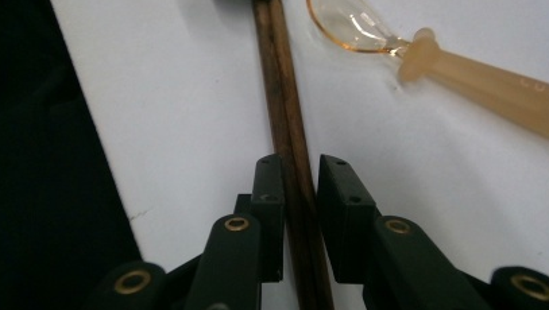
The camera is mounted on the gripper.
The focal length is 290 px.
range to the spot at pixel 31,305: 16 centimeters
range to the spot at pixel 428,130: 12 centimeters
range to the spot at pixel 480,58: 14 centimeters
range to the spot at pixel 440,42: 14 centimeters
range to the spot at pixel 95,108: 12 centimeters
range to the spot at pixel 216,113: 12 centimeters
